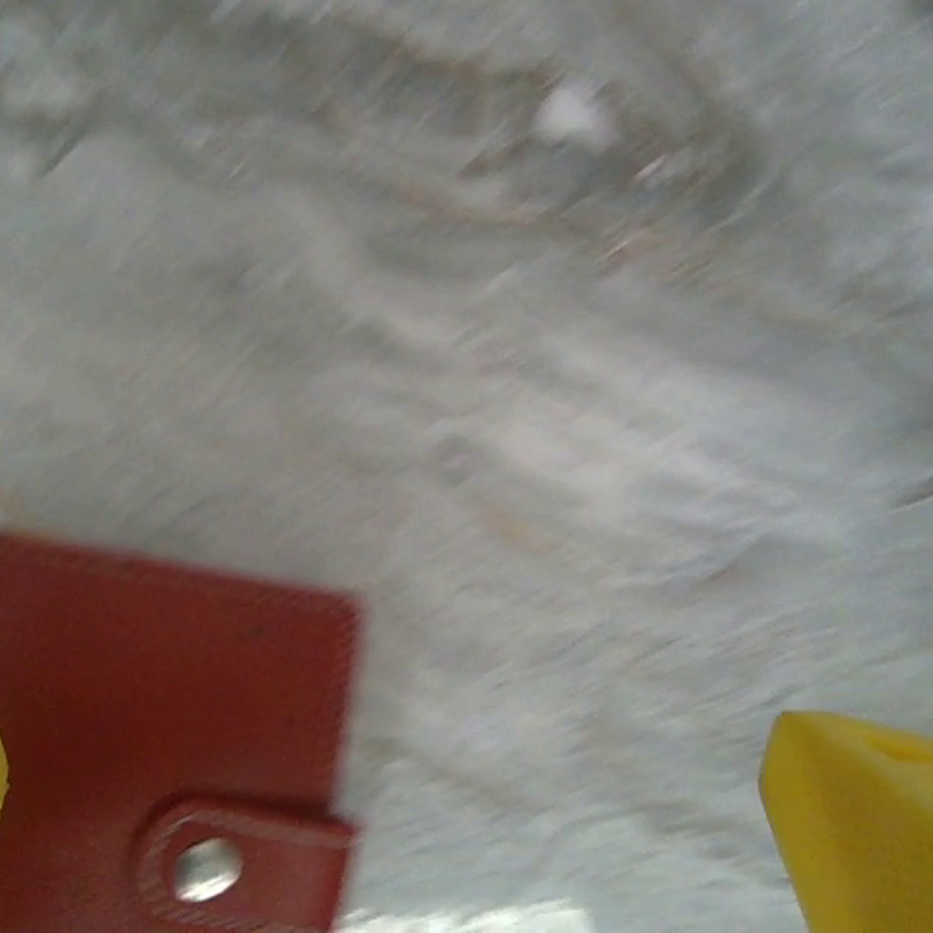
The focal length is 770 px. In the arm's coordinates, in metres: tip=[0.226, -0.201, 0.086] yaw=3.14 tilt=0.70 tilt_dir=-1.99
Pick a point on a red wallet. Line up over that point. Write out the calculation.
Red wallet: pixel (164, 698)
Going straight down, the gripper lands at: (285, 700)
Offset right in the picture ≈ -0.023 m
Offset up in the picture ≈ 0.001 m
Picture right, in the arm's axes = (cos(yaw), sin(yaw)) = (cos(3.14), sin(3.14)) = (-1.000, 0.002)
Picture up, in the arm's axes = (-sin(yaw), cos(yaw)) = (-0.002, -1.000)
Move = offset right · picture right + offset up · picture up = -0.023 · (-1.000, 0.002) + 0.001 · (-0.002, -1.000) = (0.023, -0.001) m
New position = tip + move = (0.226, -0.201) + (0.023, -0.001) = (0.249, -0.202) m
Distance to move = √(0.023² + (-0.001)²) = 0.023 m
Lined up already (within 0.02 m)? 0.023 ≥ 0.02, so no
